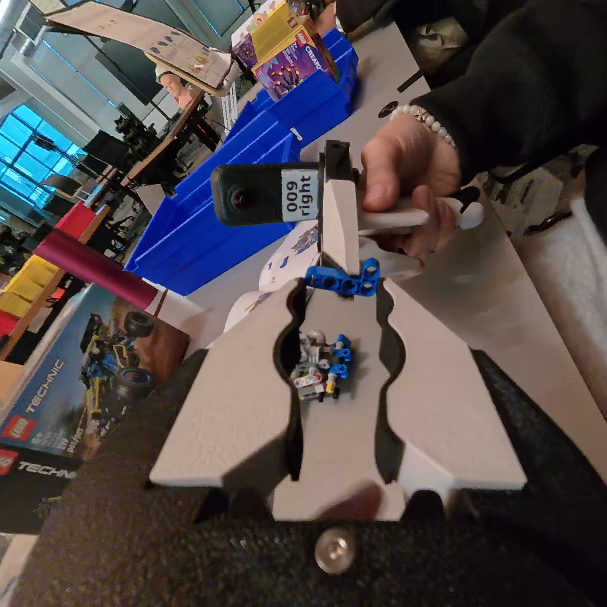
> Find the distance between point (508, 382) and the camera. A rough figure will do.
0.08 meters
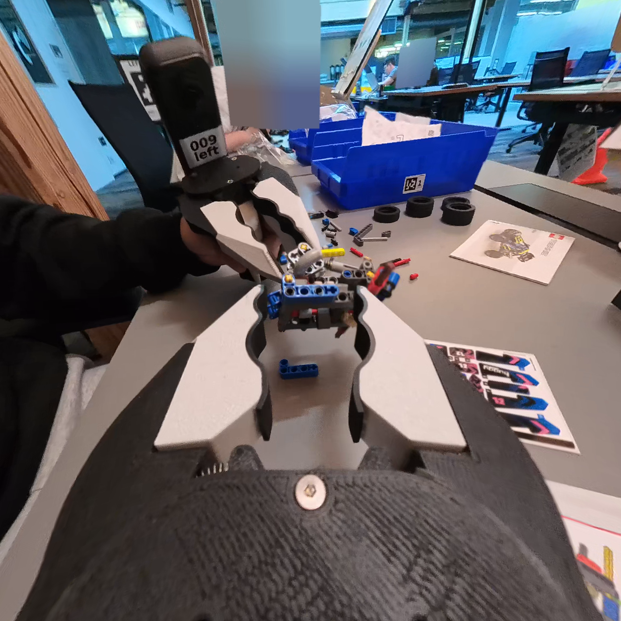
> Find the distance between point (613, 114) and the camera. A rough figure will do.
1.32 meters
